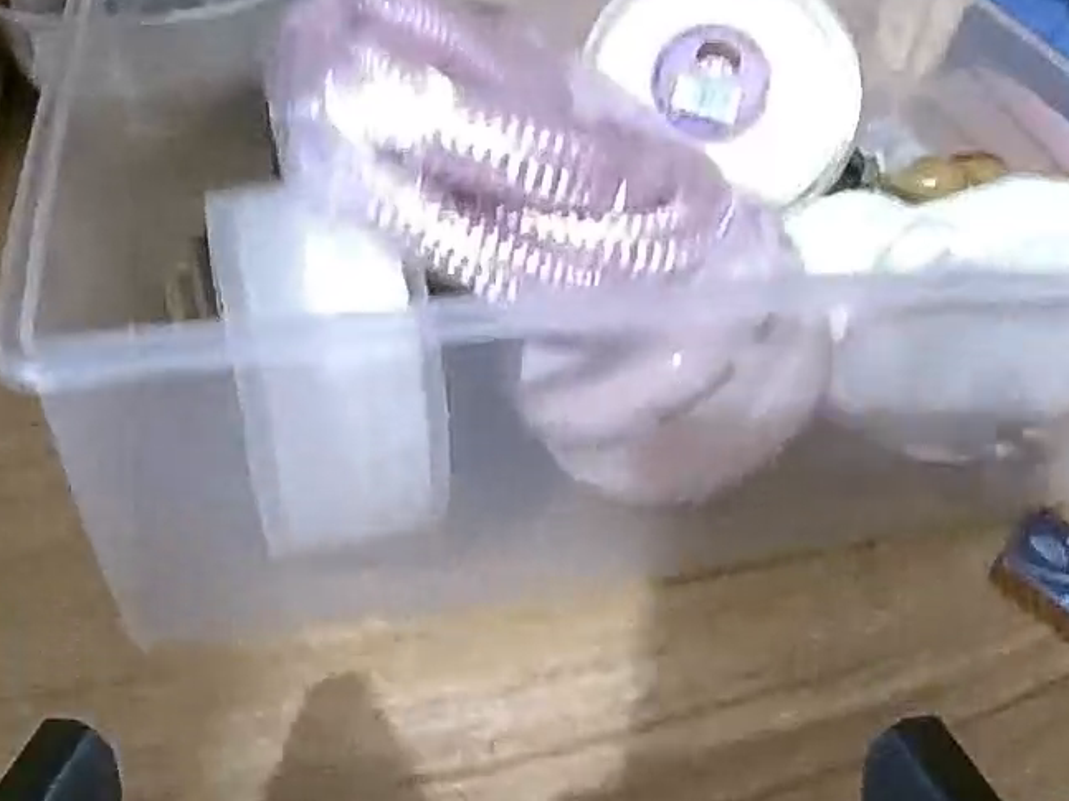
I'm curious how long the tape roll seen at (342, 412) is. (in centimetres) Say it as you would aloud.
Five centimetres.
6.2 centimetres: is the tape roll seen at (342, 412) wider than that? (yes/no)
No.
